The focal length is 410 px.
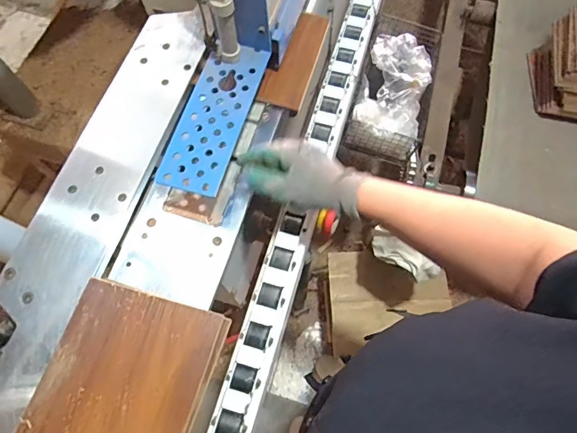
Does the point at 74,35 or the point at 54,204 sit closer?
the point at 54,204

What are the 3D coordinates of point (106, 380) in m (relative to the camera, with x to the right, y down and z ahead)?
(-0.192, 0.173, 0.445)

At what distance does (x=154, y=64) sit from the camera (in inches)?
23.51

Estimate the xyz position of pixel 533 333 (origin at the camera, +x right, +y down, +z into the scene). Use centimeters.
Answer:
(14.0, 6.7, 22.8)

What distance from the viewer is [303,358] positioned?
1391mm

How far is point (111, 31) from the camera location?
104.2cm

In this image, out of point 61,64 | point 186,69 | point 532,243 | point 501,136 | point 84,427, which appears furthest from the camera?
point 61,64

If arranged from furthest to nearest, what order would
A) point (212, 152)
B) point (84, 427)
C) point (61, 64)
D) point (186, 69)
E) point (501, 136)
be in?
point (61, 64) → point (501, 136) → point (186, 69) → point (212, 152) → point (84, 427)

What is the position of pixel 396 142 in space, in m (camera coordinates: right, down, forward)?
(0.189, -0.129, 0.701)

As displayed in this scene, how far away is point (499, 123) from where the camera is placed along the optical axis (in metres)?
0.815

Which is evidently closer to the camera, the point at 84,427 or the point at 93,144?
the point at 84,427

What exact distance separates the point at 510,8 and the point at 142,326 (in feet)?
3.142

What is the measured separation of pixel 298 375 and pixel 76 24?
1.212 meters

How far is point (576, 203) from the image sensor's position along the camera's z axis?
0.762 meters

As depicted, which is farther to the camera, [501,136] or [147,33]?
[501,136]

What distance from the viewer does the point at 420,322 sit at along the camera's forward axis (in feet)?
0.944

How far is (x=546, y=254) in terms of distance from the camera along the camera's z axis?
351mm

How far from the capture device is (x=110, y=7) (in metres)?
1.056

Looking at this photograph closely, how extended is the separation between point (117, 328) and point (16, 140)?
777 millimetres

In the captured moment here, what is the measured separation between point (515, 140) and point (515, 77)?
0.155 metres

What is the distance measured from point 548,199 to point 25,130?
114.6cm

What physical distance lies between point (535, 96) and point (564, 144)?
122 mm

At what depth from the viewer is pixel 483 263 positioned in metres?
0.389
